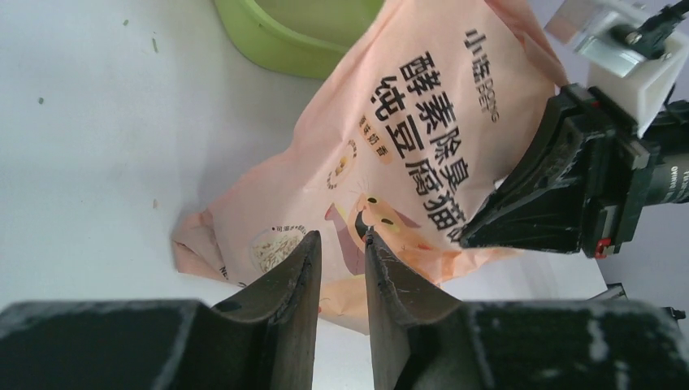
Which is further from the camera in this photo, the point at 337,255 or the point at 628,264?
the point at 628,264

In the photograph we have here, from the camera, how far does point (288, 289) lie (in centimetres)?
8.5

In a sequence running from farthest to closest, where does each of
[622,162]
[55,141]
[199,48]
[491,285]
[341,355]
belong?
[491,285] > [199,48] > [341,355] > [55,141] > [622,162]

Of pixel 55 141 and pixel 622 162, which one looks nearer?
pixel 622 162

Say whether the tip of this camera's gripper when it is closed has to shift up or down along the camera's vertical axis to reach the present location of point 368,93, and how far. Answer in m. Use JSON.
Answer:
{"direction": "up", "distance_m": 0.082}

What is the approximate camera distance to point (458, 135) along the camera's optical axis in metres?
0.24

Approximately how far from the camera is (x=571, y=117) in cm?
20.6

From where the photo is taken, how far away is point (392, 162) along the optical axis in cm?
24.3

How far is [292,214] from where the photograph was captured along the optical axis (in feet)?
0.75

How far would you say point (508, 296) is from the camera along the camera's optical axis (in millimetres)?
489

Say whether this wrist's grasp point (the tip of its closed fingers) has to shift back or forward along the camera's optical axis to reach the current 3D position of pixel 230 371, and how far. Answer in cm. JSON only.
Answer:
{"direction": "back", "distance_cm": 10.7}

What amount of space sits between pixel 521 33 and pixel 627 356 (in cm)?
24.2

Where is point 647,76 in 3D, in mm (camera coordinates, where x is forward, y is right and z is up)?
(173, 150, 60)

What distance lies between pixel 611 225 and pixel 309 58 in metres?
0.29

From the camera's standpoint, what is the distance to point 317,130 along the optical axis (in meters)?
0.22

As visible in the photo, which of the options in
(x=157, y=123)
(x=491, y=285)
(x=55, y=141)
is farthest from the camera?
(x=491, y=285)

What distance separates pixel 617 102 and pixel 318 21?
36.6 cm

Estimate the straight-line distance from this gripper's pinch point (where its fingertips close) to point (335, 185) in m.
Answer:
0.10

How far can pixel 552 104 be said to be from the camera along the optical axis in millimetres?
221

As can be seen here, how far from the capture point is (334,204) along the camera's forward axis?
0.822 ft

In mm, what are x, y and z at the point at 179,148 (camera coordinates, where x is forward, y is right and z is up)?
(297, -142, 41)

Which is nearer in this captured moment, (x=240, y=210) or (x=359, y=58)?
(x=359, y=58)

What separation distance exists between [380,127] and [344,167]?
0.04 meters

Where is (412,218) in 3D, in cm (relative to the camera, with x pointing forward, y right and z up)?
(26.8, 5.1, -1.7)

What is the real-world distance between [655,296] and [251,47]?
2.784ft

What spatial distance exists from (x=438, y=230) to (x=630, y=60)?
0.501 ft

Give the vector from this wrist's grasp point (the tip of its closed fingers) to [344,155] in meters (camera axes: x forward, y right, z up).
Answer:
(0.081, 0.000, 0.045)
